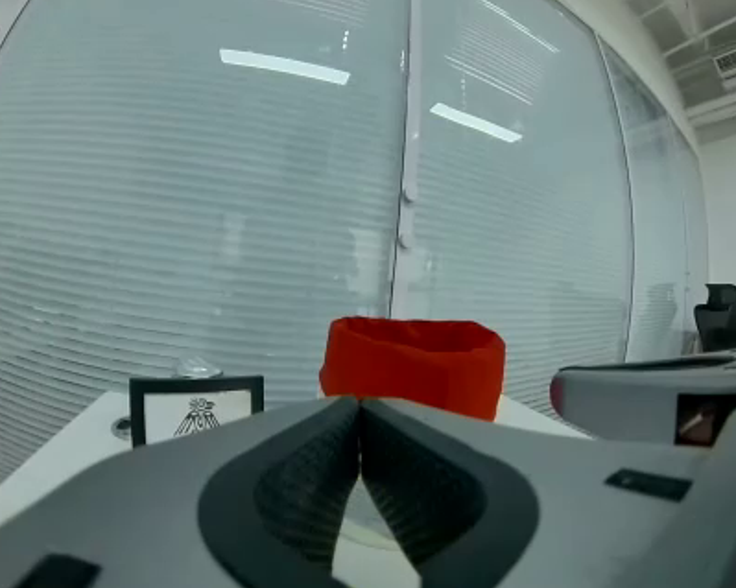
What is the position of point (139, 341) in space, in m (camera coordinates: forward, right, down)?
(0.403, -0.396, 0.095)

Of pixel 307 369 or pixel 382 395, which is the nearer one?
pixel 382 395

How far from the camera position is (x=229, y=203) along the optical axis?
1.418ft

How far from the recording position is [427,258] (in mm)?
567

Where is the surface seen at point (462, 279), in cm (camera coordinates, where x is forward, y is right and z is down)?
(60.2, 20.9, -3.0)

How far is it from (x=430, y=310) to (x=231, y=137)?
1.700ft

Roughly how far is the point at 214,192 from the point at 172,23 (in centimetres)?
41.2

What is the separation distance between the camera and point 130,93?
337mm

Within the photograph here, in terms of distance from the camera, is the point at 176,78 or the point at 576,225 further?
the point at 576,225

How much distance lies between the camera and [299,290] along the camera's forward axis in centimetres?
49.0

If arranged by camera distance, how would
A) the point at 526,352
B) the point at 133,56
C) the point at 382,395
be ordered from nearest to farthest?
the point at 382,395 < the point at 133,56 < the point at 526,352

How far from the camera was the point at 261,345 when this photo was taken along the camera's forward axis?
1.559 ft

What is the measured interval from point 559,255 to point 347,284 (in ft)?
2.086

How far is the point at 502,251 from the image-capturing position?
63.8cm

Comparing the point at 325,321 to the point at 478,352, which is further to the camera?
the point at 325,321

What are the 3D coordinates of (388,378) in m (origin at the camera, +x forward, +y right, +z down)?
(0.204, 0.015, 0.063)

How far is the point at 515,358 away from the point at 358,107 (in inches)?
28.06

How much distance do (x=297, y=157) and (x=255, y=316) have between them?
0.299 metres

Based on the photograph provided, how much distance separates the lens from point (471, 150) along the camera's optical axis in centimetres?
58.4

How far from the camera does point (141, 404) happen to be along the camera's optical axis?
235 mm

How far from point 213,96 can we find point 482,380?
600 mm

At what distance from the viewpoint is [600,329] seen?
84.3 cm

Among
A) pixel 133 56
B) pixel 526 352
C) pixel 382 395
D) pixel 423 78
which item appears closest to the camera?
pixel 382 395
